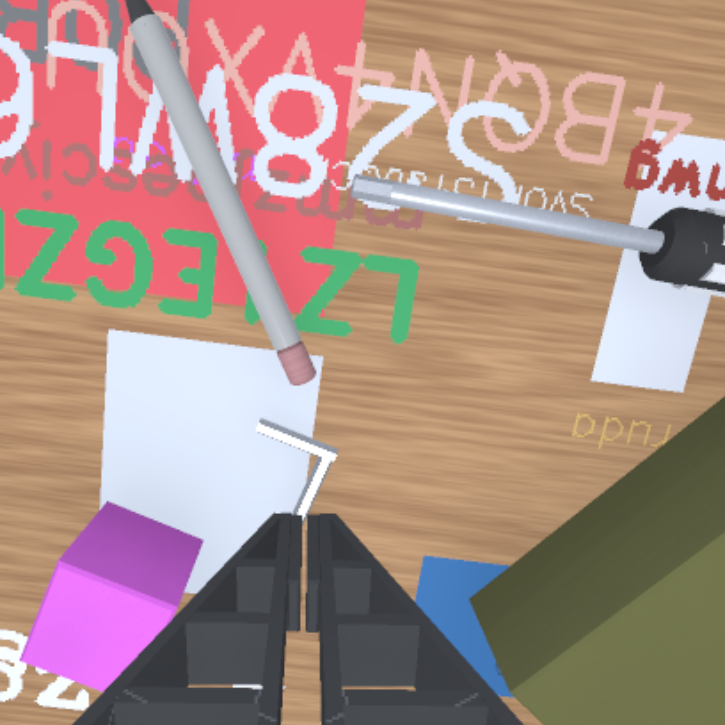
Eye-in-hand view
Robot, how far are your fingertips from the box near (718,592)? Answer in cm. Digits only.
10
Up or down in my own frame, to aim at the screwdriver near (676,244)?
up
The hex key near (310,446) vs the surface at (29,267), closer to tool tip?
hex key near (310,446)
